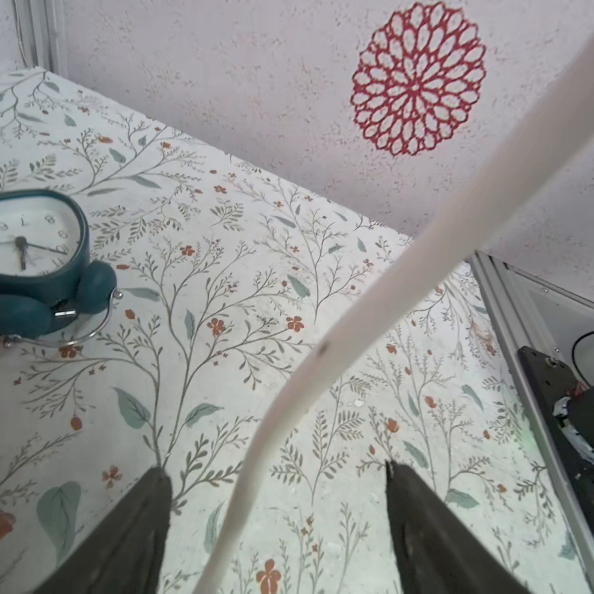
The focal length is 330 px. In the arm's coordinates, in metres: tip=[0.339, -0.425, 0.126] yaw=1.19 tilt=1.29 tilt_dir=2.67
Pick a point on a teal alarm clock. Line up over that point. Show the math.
Teal alarm clock: at (5, 246)
Going straight down, the gripper lands at: (217, 564)
Offset right in the picture ≈ -0.158 m
Offset up in the picture ≈ 0.130 m
Picture right, in the arm's axes = (cos(yaw), sin(yaw)) = (cos(1.19), sin(1.19)) = (0.372, 0.928)
Picture up, in the arm's axes = (-sin(yaw), cos(yaw)) = (-0.928, 0.372)
Move = offset right · picture right + offset up · picture up = -0.158 · (0.372, 0.928) + 0.130 · (-0.928, 0.372) = (-0.179, -0.098) m
New position = tip + move = (0.339, -0.425) + (-0.179, -0.098) = (0.160, -0.523) m
Length of the move = √((-0.179)² + (-0.098)²) = 0.204 m
Lined up before moving (within 0.02 m)? 0.204 ≥ 0.02, so no
